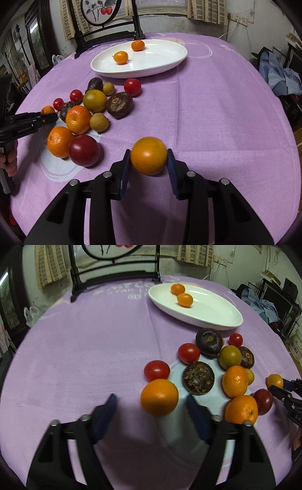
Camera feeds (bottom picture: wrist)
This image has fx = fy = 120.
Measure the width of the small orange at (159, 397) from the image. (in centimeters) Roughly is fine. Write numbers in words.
four centimetres
